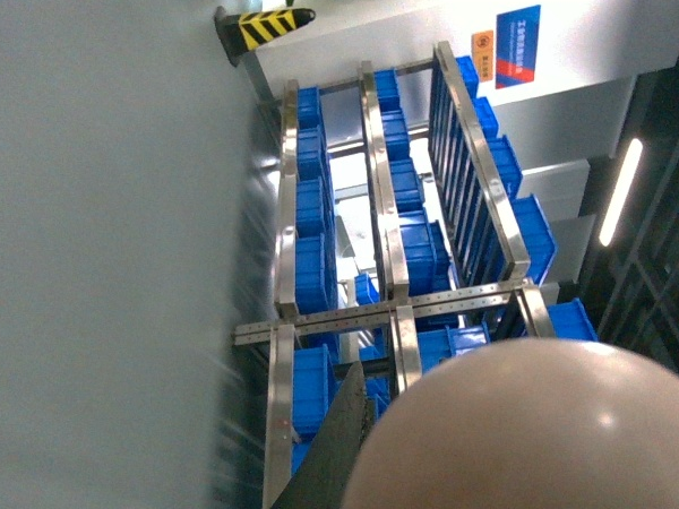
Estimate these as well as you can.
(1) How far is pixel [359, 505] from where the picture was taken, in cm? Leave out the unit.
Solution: 7.6
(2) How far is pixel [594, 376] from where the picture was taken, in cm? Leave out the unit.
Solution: 7.2
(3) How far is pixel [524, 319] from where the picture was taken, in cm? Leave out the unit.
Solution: 178.6
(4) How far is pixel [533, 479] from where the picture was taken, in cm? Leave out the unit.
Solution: 6.3
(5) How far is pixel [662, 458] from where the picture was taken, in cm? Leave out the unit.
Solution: 6.1
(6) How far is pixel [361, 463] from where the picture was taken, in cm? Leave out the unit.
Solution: 8.1
